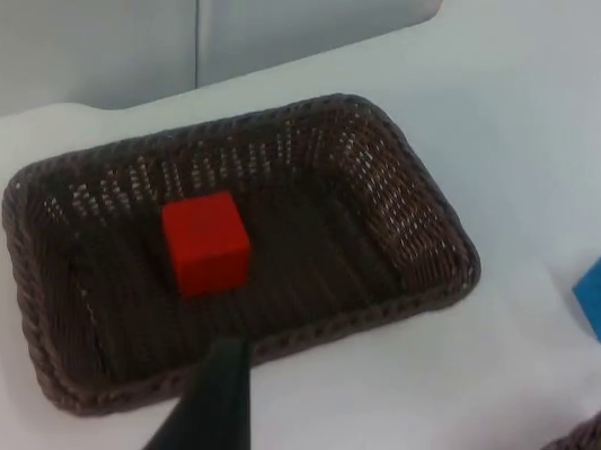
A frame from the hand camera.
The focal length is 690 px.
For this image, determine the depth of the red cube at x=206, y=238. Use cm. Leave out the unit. 45.6
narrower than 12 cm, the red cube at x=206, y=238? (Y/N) Y.
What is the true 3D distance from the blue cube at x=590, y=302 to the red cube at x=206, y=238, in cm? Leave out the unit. 29.1
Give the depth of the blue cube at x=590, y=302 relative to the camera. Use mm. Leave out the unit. 516
